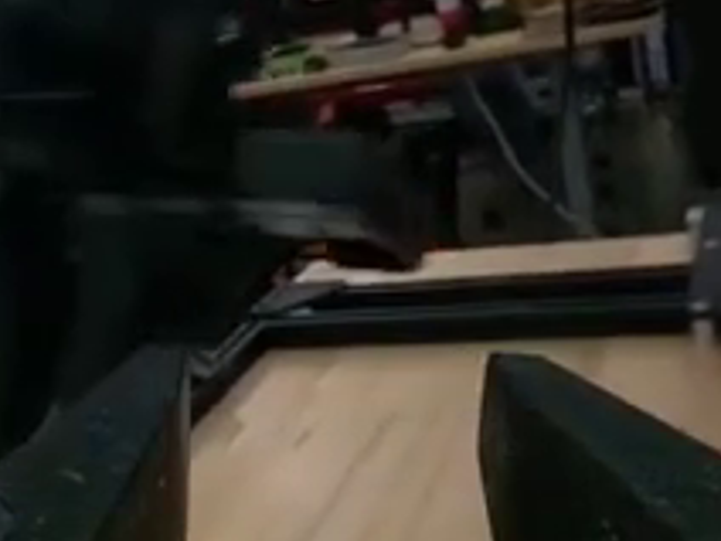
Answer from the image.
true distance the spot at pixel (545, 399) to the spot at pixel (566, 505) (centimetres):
0.9
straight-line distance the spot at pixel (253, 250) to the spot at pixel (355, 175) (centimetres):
4.2
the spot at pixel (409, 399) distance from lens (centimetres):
73.3
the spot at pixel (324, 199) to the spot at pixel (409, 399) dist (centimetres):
48.3
